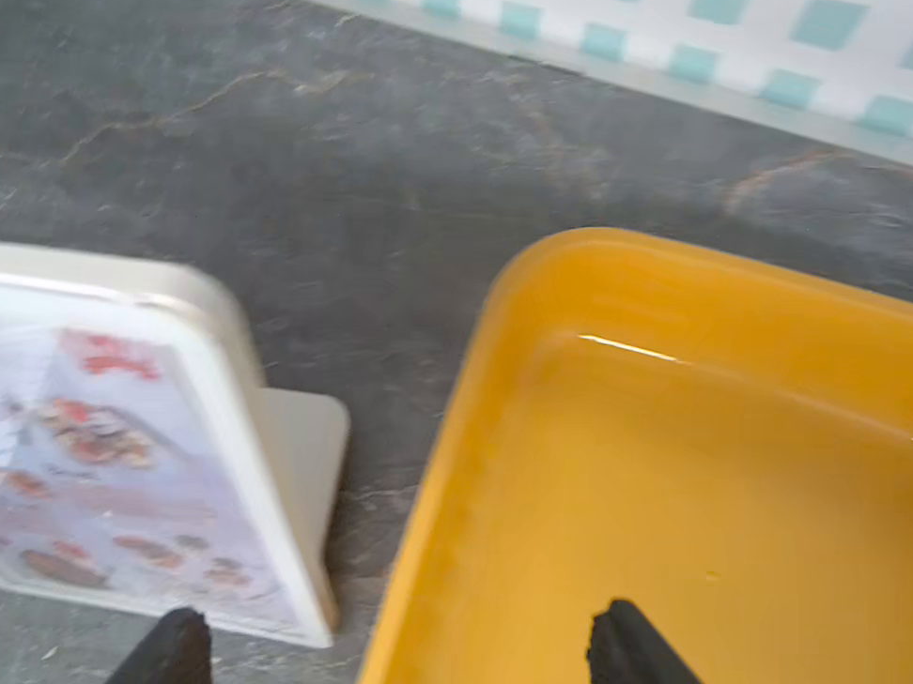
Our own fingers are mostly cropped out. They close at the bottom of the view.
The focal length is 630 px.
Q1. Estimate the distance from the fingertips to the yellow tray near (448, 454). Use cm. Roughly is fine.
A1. Approx. 15 centimetres

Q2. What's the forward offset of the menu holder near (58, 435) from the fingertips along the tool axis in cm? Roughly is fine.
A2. Approx. 7 centimetres

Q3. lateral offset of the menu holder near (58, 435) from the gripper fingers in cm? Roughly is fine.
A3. Left: 9 centimetres

